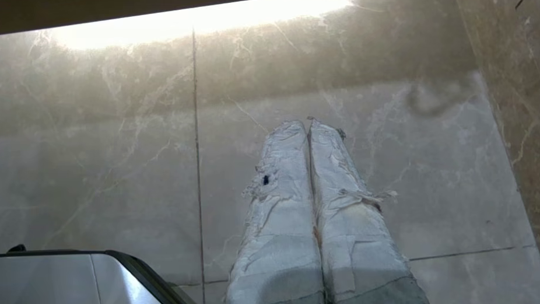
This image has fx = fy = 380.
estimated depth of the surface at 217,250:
0.659m.
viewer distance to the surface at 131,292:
0.416m.
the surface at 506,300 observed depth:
0.595m.
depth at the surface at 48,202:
0.716m.
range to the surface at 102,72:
0.806m.
